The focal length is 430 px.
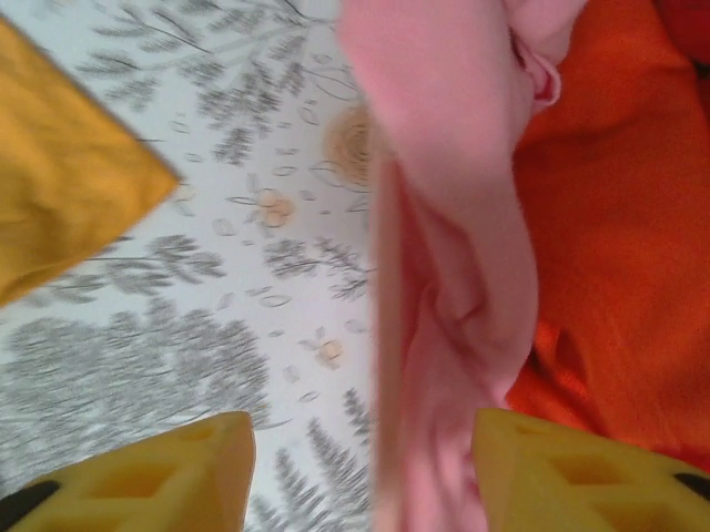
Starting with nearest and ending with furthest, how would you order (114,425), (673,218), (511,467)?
(511,467) < (673,218) < (114,425)

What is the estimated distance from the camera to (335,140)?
0.20 meters

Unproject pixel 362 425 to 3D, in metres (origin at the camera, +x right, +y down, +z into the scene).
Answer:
(0.002, 0.068, 0.185)

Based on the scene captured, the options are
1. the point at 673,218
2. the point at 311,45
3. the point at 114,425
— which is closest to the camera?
the point at 673,218

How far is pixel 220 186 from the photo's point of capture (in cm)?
19.0

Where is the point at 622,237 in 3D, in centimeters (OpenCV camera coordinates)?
(7.4, -0.8, 12.0)

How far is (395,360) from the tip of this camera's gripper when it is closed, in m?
0.02

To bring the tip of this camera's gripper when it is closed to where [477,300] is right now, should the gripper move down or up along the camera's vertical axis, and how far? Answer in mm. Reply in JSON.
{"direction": "up", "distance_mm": 26}

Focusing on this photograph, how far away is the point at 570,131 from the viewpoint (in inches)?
5.46

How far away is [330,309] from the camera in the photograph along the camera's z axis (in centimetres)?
18.9

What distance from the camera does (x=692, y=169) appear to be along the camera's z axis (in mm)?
125

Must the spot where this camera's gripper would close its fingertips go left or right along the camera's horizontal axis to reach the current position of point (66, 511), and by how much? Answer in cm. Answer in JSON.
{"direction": "left", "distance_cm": 4.1}

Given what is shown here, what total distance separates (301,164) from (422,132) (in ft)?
0.35

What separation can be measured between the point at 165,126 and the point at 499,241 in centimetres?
15.8

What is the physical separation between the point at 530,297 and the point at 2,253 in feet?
0.65

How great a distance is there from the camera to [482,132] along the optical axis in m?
0.09

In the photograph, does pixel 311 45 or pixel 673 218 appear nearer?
pixel 673 218

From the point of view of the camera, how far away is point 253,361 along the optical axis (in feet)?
0.60

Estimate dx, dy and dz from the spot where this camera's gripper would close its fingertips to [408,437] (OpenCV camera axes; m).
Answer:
(0.012, 0.009, 0.019)

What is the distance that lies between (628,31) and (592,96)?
0.03 meters

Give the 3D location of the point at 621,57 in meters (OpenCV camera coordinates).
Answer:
(0.085, -0.068, 0.139)

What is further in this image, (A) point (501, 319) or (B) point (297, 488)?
(B) point (297, 488)

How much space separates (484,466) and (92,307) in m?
0.17

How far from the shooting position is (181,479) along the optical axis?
0.07 m

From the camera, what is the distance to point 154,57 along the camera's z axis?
19.3 cm

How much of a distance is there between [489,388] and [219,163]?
0.473 feet

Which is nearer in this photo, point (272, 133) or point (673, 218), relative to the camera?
point (673, 218)
